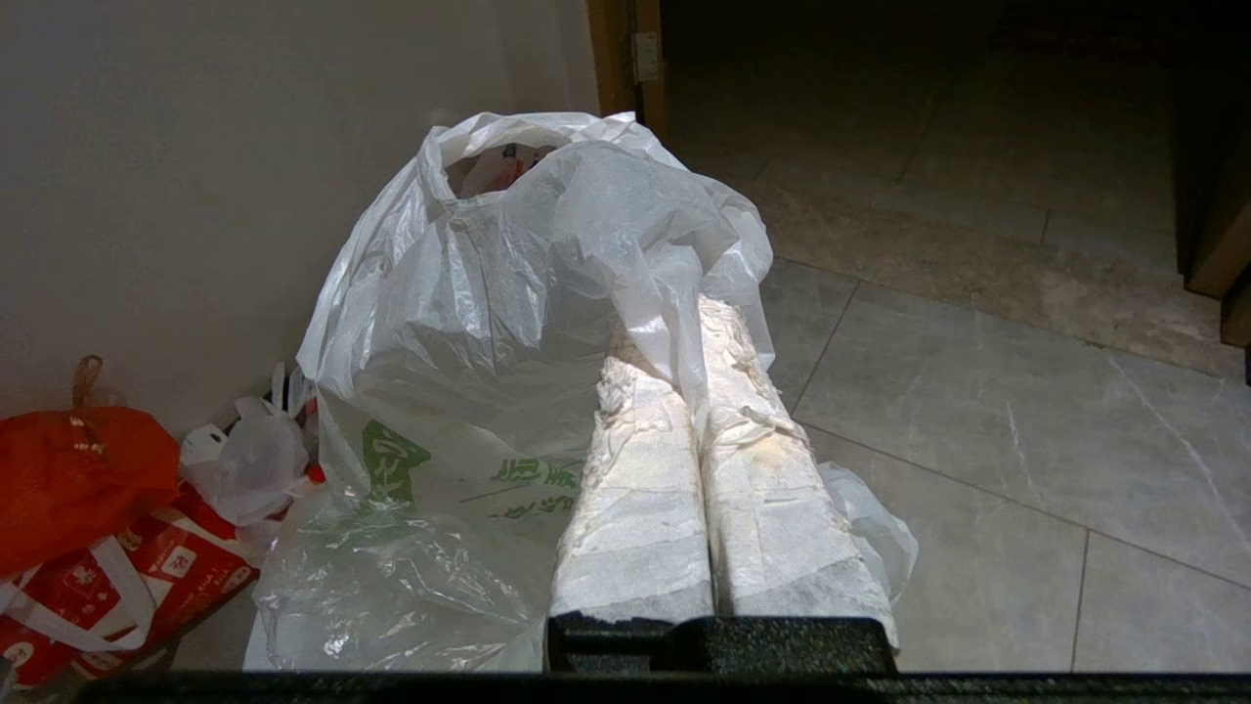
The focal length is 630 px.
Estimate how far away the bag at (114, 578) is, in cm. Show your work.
Real span ≈ 13.5 cm
Edge pixels: (94, 543), (151, 644)
Apparent span = sqrt((151 - 94)^2 + (644 - 543)^2) = 116 px
Distance = focal length * real span / apparent span = 630 * 13.5 / 116 = 73.3 cm
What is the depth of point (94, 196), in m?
0.775
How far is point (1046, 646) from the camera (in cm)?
72.7
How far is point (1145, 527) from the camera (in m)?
0.815
